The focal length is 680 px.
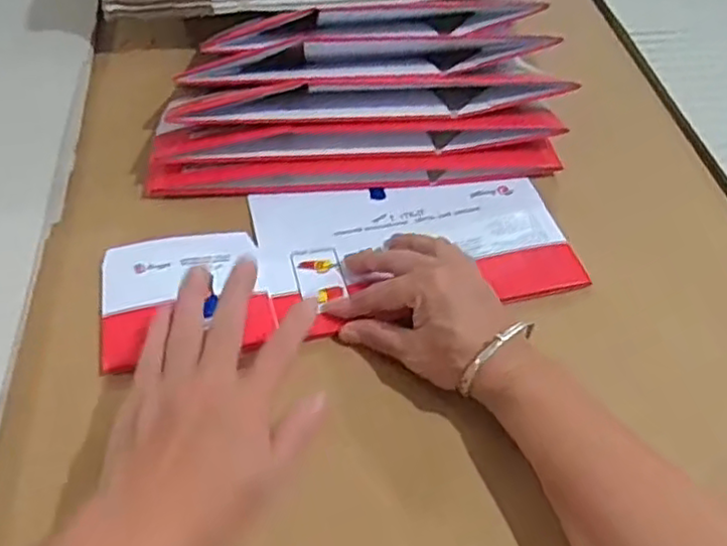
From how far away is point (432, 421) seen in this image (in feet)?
1.41

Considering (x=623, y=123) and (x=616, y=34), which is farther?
(x=616, y=34)

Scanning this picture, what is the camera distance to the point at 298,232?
1.751 ft

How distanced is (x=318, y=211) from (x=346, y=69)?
0.14 m

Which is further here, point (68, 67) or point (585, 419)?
point (68, 67)

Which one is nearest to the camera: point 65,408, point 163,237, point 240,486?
point 240,486

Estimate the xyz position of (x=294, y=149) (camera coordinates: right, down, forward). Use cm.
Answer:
(-5.8, -10.3, 57.1)

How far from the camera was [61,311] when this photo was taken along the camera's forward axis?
0.47 m

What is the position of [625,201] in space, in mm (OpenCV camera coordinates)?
(214, -58, 556)

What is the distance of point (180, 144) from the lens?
21.96 inches

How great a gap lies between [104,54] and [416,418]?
19.83 inches

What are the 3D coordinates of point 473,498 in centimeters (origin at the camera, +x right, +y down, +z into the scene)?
(6.4, 13.1, 39.7)

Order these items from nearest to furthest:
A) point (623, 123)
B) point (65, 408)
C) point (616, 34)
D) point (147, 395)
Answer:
point (147, 395) < point (65, 408) < point (623, 123) < point (616, 34)

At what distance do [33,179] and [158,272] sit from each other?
0.20 metres

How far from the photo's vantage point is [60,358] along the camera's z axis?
0.45 meters

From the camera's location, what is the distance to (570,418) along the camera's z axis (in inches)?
14.69

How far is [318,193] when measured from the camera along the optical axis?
0.57m

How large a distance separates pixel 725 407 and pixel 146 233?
0.43 m

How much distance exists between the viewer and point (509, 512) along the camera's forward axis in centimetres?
39.1

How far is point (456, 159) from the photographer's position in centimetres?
57.4

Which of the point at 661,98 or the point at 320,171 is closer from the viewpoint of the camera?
the point at 320,171

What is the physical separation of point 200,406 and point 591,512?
20.6 cm

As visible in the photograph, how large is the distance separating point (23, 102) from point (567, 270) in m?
0.51
